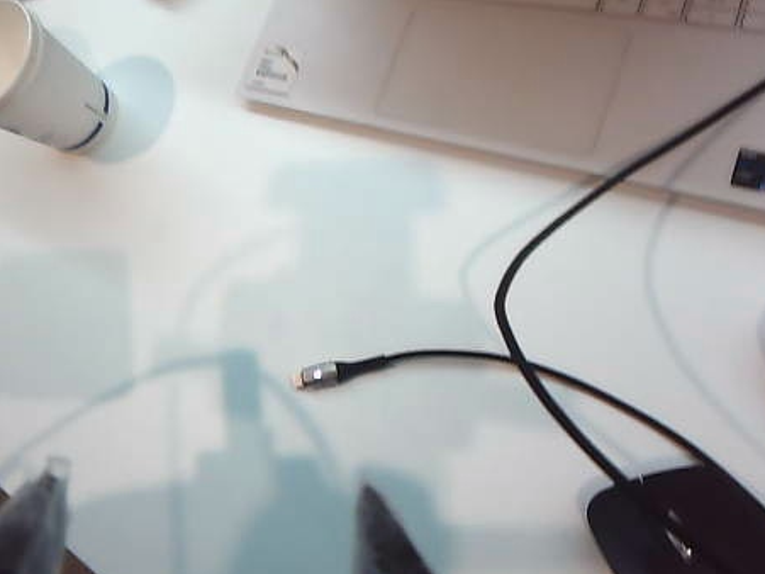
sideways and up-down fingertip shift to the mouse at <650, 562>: right 14.0 centimetres and down 17.9 centimetres
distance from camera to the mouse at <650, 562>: 27.8 centimetres
